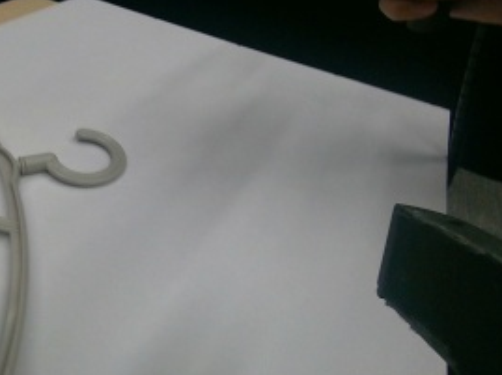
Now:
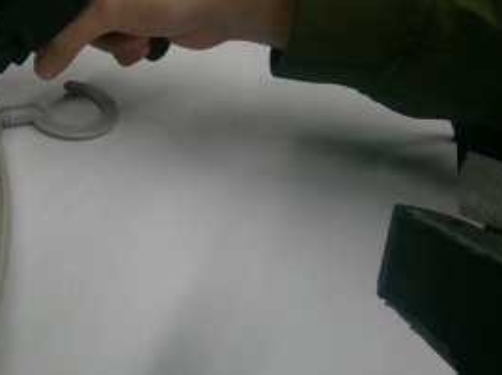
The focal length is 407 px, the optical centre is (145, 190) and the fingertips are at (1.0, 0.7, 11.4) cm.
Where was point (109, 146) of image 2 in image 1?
[119, 192]
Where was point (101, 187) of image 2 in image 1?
[110, 232]
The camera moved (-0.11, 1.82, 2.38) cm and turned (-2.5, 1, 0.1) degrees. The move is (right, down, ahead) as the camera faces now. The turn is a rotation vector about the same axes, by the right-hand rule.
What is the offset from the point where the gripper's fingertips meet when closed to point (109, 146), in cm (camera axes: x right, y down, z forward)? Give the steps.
In image 1: (119, 192)
Lens distortion: small
Corrected for the turn = (119, 192) rotated by (2.5, -1, -0.1) degrees = (112, 174)
Shift in y = 174 - 146 = 28 px
Pixels from centre = 174 - 190 = -16 px
Depth = (focal length * move down - pixels from centre * move ahead) / shift = (407 * 1.82 - (-16) * 2.38) / 28 = (740.74 - (-38.08)) / 28 = 778.82 / 28 = 27.8 cm
Right of the camera = (x - centre x) * depth / focal length = (109 - 145) * 27.8 / 407 = -2.5 cm
Down from the camera = (y - centre y) * depth / focal length = (146 - 190) * 27.8 / 407 = -3.0 cm
From the fingertips = (right, down, depth) - fingertips = (-2.5, -3.0, 27.8) - (1.0, 0.7, 11.4) = (-3.5, -3.7, 16.4) cm
Between the fingers? no
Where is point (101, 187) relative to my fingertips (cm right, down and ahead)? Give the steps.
In image 1: (110, 232)
Lens distortion: small
Corrected for the turn = (110, 232) rotated by (2.5, -1, -0.1) degrees = (103, 214)
Shift in y = 214 - 187 = 27 px
Pixels from centre = 214 - 190 = 24 px
Depth = (focal length * move down - pixels from centre * move ahead) / shift = (407 * 1.82 - 24 * 2.38) / 27 = (740.74 - 57.12) / 27 = 683.62 / 27 = 25.3 cm
Right of the camera = (x - centre x) * depth / focal length = (101 - 145) * 25.3 / 407 = -2.7 cm
Down from the camera = (y - centre y) * depth / focal length = (187 - 190) * 25.3 / 407 = -0.2 cm
From the fingertips = (right, down, depth) - fingertips = (-2.7, -0.2, 25.3) - (1.0, 0.7, 11.4) = (-3.7, -0.9, 13.9) cm
Between the fingers? no
